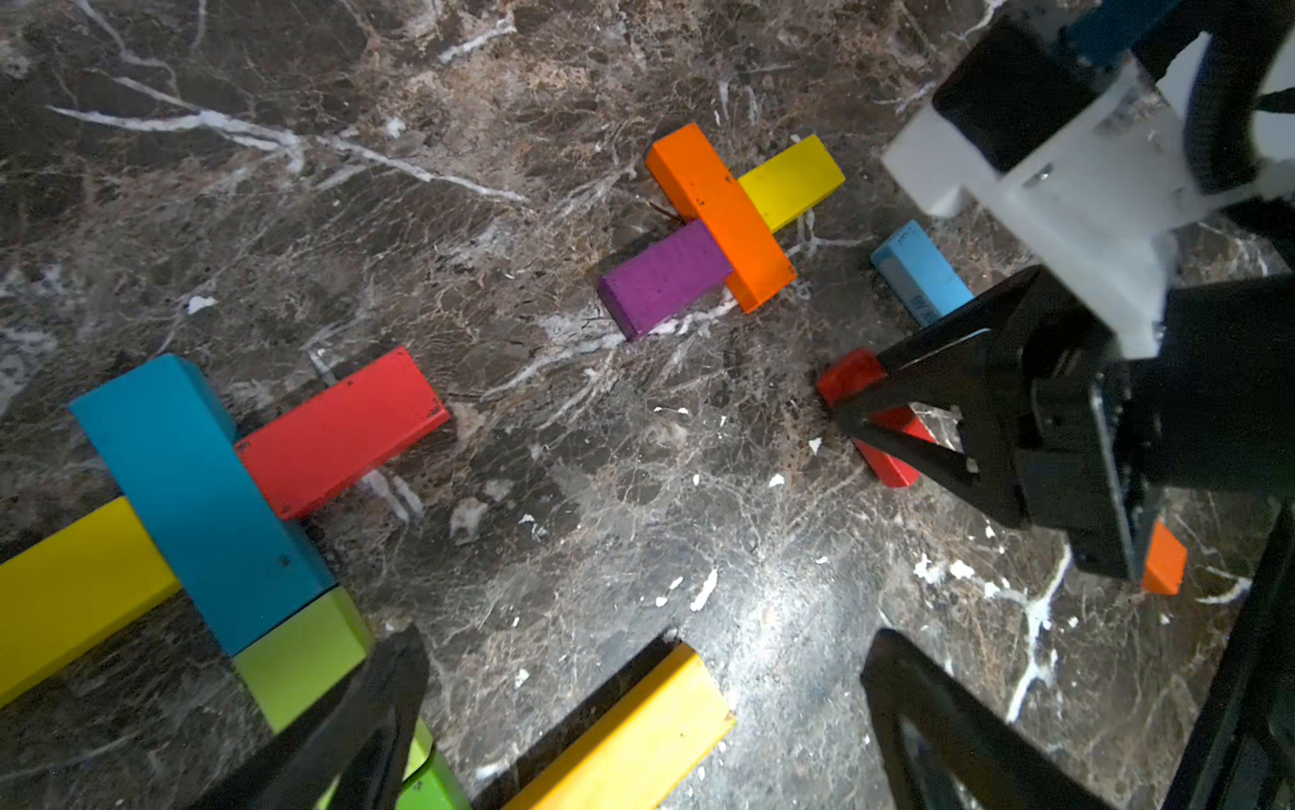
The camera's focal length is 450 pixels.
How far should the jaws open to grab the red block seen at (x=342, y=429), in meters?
~0.031 meters.
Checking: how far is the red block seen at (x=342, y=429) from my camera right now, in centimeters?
~15.8 centimeters.
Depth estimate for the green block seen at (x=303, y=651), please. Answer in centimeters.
~14.3 centimeters.
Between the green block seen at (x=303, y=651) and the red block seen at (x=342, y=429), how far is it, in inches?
~2.6 inches.
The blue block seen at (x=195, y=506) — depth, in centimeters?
~14.2 centimeters.
